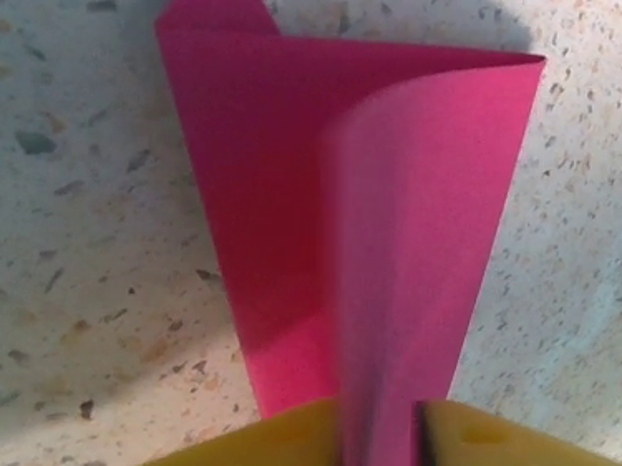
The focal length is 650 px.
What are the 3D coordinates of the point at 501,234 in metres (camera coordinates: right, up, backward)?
(0.044, 0.000, -0.144)

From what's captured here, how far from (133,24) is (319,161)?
0.031m

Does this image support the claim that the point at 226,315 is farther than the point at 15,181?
Yes

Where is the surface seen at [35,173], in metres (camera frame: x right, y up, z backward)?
(-0.032, 0.007, -0.079)

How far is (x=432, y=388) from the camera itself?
0.150 m

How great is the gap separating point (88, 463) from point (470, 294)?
0.082 metres

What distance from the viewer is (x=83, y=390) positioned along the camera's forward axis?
0.098m

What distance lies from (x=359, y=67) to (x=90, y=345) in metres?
0.055

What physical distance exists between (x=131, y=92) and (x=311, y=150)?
2.5 cm

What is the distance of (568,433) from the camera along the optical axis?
0.751 feet

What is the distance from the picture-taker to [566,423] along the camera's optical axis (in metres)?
0.223

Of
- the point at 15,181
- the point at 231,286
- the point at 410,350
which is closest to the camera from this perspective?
the point at 15,181

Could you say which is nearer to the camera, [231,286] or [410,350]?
[231,286]

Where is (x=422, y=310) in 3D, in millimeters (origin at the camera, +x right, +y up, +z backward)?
(23, -16, -131)

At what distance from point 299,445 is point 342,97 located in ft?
0.153

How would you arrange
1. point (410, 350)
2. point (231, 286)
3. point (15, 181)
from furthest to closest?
point (410, 350) → point (231, 286) → point (15, 181)

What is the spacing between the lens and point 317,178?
3.75 inches

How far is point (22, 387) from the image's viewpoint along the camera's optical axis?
0.092 meters

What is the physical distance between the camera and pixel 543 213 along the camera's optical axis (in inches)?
5.96

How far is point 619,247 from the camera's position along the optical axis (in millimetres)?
187

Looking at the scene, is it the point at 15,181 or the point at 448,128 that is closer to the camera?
the point at 15,181

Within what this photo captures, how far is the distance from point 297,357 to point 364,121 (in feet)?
0.136

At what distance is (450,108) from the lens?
107 mm
